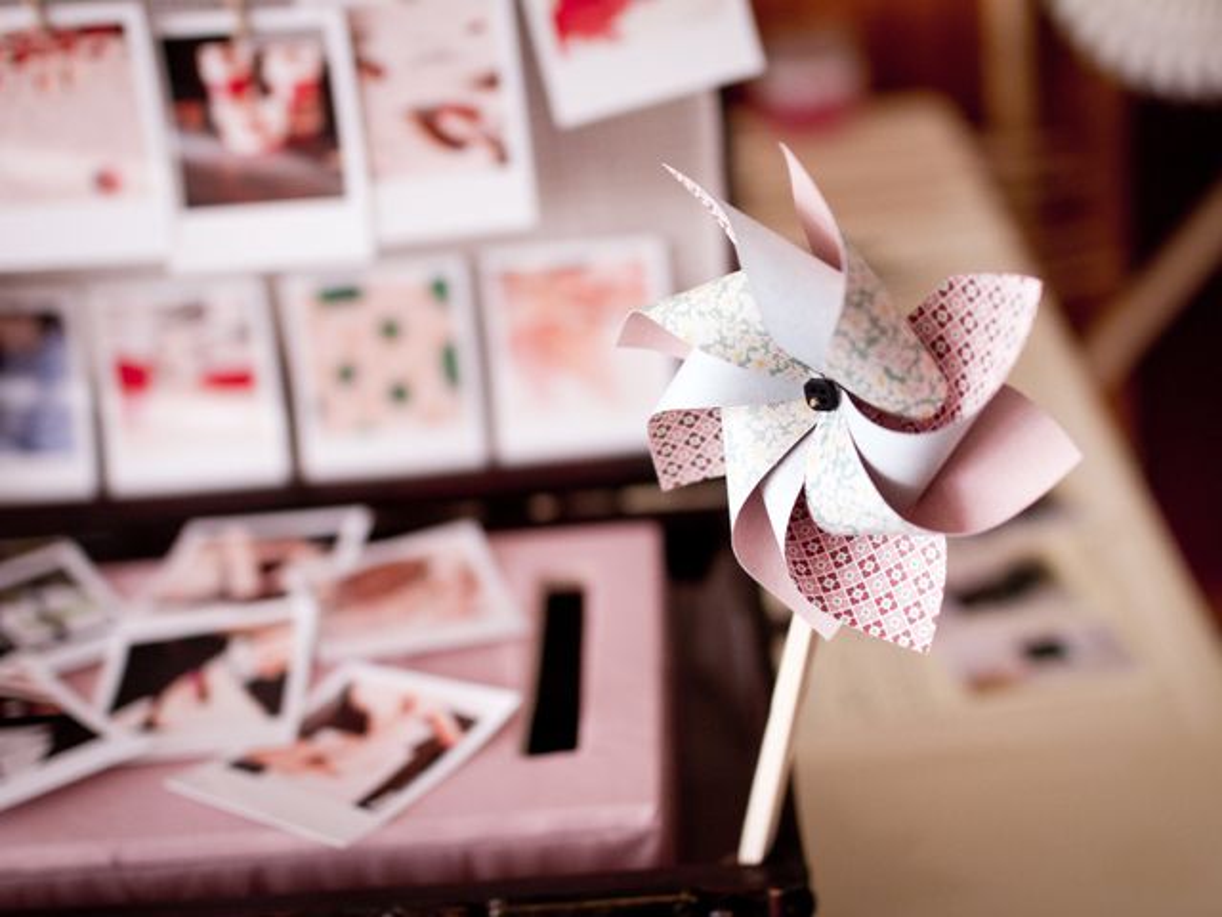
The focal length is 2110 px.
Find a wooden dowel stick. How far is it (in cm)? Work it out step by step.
Position in the image: (778, 744)
Opposite edges: (751, 864), (804, 621)
Apparent size = sqrt((804 - 751)^2 + (864 - 621)^2) = 249 px
Real size ≈ 7.3 cm
Depth = focal length * real size / apparent size = 2110 * 7.3 / 249 = 61.9 cm
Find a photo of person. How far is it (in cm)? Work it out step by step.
Position in the image: (356, 753)
Opposite edges: (188, 795), (516, 696)
Apparent size = sqrt((516 - 188)^2 + (795 - 696)^2) = 343 px
Real size ≈ 11.3 cm
Depth = focal length * real size / apparent size = 2110 * 11.3 / 343 = 69.5 cm
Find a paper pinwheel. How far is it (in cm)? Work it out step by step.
Position in the image: (846, 417)
Opposite edges: (674, 172), (949, 532)
Apparent size = sqrt((949 - 674)^2 + (532 - 172)^2) = 453 px
Real size ≈ 12.6 cm
Depth = focal length * real size / apparent size = 2110 * 12.6 / 453 = 58.7 cm
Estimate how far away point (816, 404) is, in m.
0.594
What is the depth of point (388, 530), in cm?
81.7
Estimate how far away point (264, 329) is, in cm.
81.0
